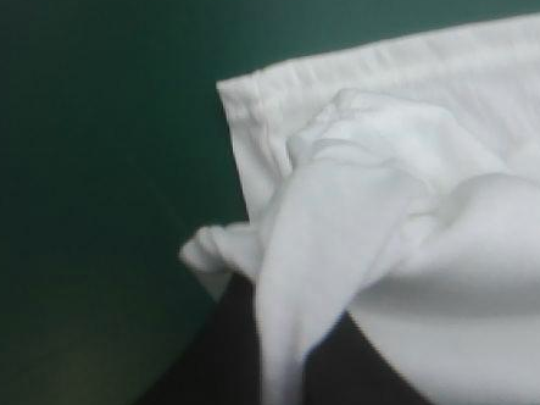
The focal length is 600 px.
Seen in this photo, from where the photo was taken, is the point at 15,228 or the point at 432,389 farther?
the point at 15,228

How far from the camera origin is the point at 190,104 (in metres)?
0.26

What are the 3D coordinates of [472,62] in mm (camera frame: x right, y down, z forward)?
(82, -57, 241)

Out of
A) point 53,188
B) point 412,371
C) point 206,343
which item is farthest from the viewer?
point 53,188

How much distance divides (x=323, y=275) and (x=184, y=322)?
0.522ft

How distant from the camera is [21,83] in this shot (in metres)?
0.27

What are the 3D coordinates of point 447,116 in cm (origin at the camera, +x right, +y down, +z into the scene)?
(7.0, -3.4, 23.3)

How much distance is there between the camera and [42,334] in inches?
10.40

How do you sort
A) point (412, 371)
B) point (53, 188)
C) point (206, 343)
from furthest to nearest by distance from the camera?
1. point (53, 188)
2. point (412, 371)
3. point (206, 343)

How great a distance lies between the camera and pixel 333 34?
0.25 m

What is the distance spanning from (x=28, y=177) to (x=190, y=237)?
0.08 m

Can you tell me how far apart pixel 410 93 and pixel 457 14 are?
40mm

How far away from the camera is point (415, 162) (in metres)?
0.23

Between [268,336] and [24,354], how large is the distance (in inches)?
8.01

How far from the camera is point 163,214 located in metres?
0.26

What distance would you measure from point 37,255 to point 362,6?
0.578 ft

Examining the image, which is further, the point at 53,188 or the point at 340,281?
the point at 53,188

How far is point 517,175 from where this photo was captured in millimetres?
228

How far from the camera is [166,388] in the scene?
7.7 cm

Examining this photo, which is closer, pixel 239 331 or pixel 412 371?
pixel 239 331

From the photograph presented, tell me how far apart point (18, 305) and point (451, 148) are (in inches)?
7.54

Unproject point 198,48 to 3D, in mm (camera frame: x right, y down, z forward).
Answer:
(-32, -68, 261)

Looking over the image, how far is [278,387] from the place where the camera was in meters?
0.09
